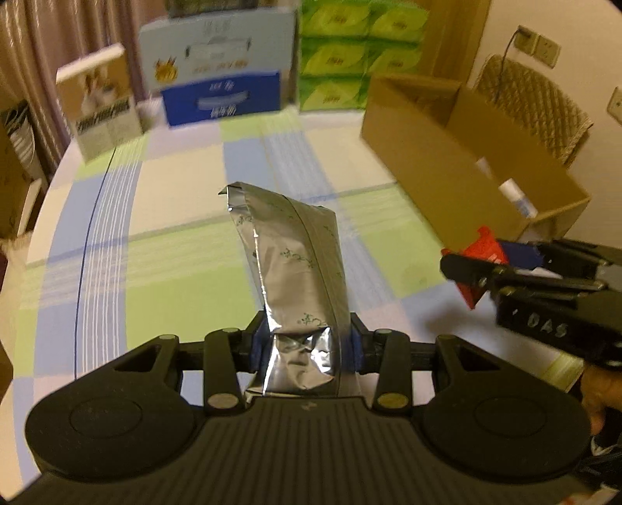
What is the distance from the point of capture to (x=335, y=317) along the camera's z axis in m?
0.11

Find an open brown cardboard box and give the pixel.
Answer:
[448,163]

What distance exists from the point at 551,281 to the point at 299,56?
1.725 ft

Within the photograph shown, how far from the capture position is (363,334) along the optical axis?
110 millimetres

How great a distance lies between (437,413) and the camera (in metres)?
0.05

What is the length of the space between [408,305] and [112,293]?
0.34 metres

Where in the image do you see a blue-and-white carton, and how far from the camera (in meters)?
(221, 66), 0.431 meters

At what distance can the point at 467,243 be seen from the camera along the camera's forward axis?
0.31 m

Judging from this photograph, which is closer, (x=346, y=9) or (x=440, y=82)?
(x=346, y=9)

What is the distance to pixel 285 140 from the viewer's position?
0.48 m

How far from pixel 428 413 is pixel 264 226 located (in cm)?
9.4

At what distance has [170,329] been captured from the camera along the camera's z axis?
268 millimetres

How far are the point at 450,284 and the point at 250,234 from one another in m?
0.29

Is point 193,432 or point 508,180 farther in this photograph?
point 508,180

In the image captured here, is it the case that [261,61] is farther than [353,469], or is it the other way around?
[261,61]

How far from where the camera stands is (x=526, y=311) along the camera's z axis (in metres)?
0.11

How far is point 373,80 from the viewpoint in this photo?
405 mm

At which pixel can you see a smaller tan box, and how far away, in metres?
(100,101), 0.363 metres

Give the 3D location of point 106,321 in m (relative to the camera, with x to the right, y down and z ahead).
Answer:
(-0.227, 0.083, 0.261)

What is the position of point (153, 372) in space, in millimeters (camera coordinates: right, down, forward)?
(-43, 35, 67)
